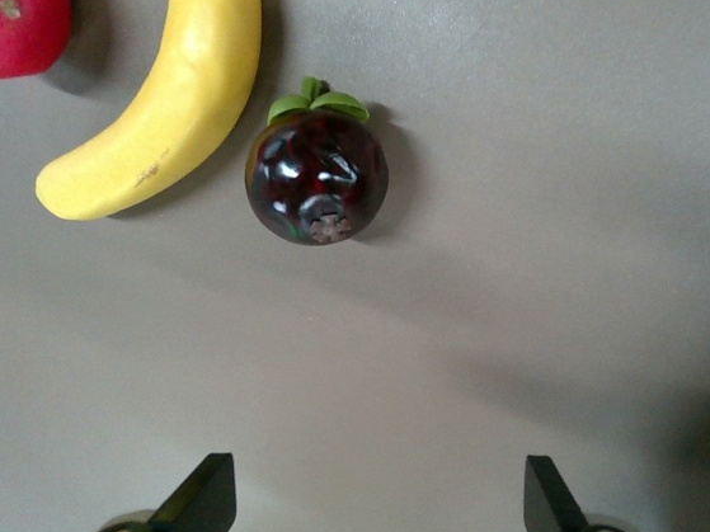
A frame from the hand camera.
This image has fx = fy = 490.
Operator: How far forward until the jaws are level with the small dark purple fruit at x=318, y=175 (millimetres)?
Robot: approximately 39 millimetres
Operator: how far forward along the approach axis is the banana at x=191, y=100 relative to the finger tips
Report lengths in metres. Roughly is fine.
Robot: approximately 0.06 metres
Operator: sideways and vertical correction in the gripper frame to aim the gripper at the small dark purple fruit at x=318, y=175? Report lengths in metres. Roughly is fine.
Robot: 0.03 metres left, then 0.11 metres up
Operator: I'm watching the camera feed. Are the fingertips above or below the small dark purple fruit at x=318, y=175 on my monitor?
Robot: below
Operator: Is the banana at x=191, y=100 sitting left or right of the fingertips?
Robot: left
